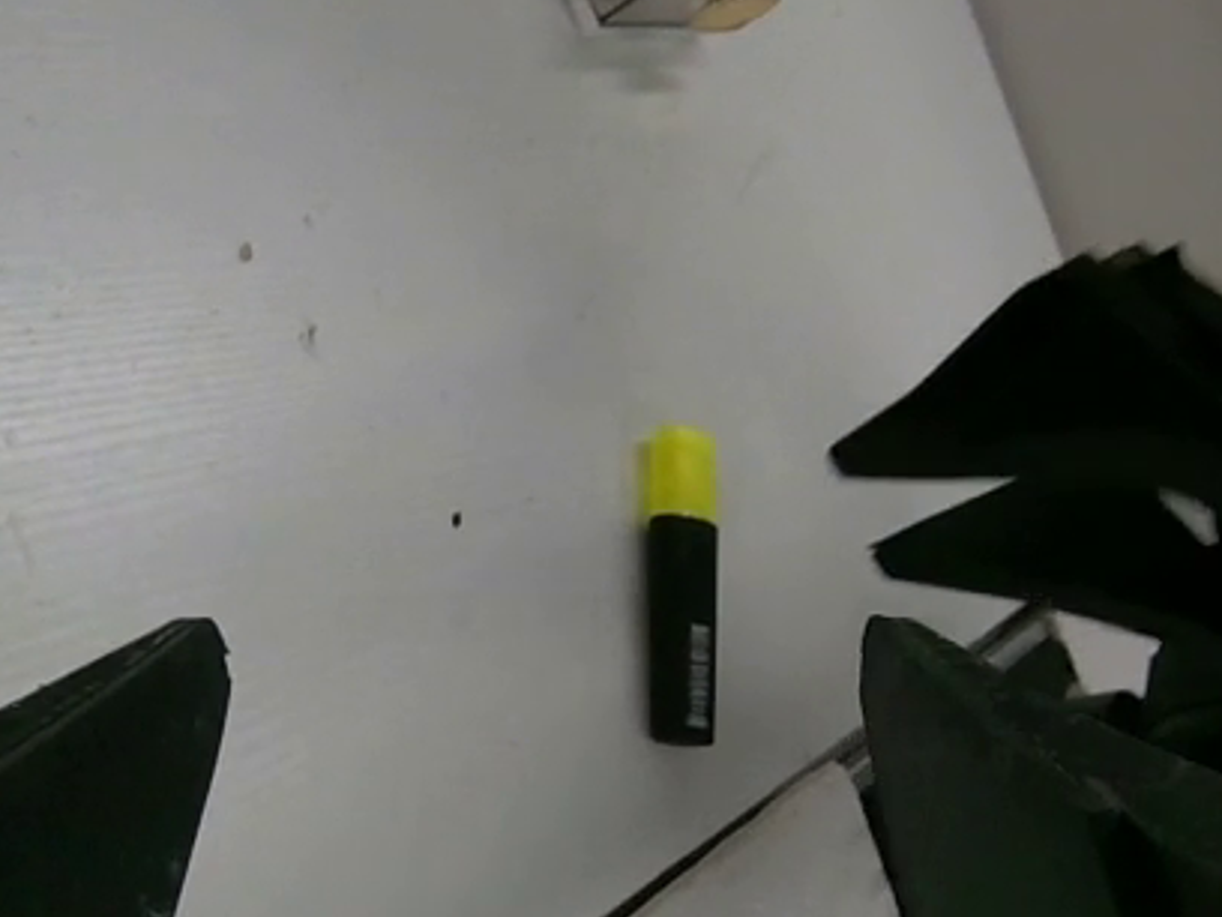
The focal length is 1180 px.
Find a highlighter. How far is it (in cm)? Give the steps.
Location: (681, 459)
Edge pixels: (679, 430), (679, 744)
Size in pixels = 744 − 430 = 314 px
Real size ≈ 10.3 cm
Depth = focal length × real size ÷ size in pixels = 1180 × 10.3 ÷ 314 = 38.7 cm
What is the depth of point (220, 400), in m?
0.295
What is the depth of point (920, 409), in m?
0.322
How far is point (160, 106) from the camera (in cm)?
30.4
